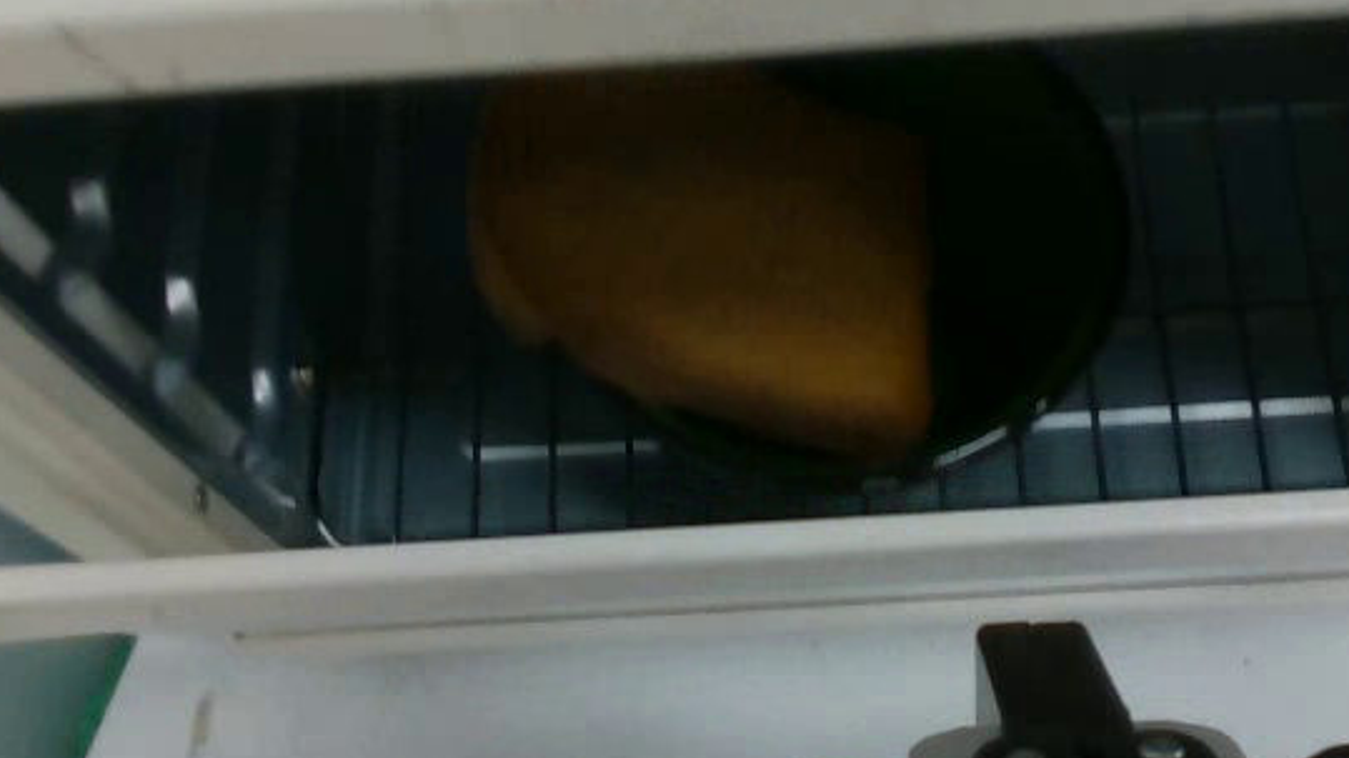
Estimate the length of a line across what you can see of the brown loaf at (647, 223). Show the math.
True size: about 13.3 cm
Endpoints: (470, 176), (925, 297)
Apparent size = sqrt((925 - 470)^2 + (297 - 176)^2) = 471 px
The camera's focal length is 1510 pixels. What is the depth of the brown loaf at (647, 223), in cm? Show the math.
Depth = focal length * true size / apparent size = 1510 * 13.3 / 471 = 42.6 cm
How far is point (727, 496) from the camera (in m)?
0.50
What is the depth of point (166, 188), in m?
0.38
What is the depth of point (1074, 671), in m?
0.17
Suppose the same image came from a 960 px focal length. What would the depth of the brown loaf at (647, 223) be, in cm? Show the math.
Depth = focal length * true size / apparent size = 960 * 13.3 / 471 = 27.1 cm
